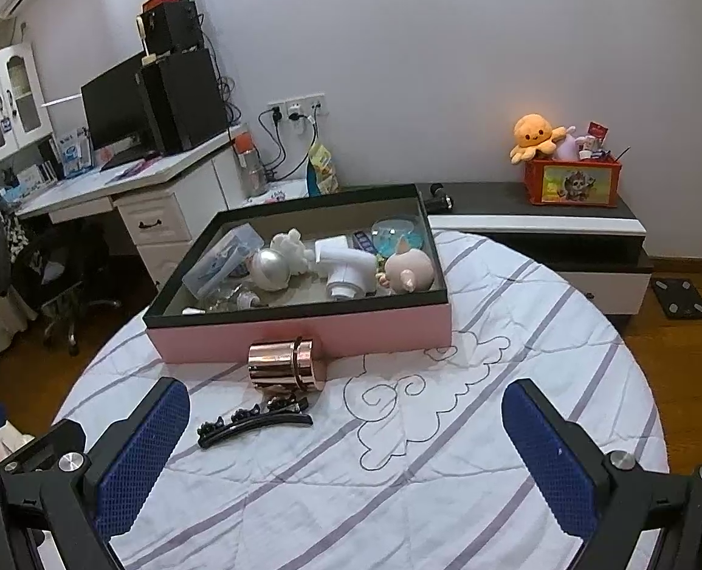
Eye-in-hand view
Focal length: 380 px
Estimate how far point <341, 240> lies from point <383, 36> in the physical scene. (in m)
1.072
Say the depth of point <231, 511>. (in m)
0.214
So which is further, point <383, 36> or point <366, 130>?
point <366, 130>
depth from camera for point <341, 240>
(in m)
0.439
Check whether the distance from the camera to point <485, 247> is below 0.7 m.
yes
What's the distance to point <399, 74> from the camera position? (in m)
1.186
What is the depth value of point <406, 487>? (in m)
0.215
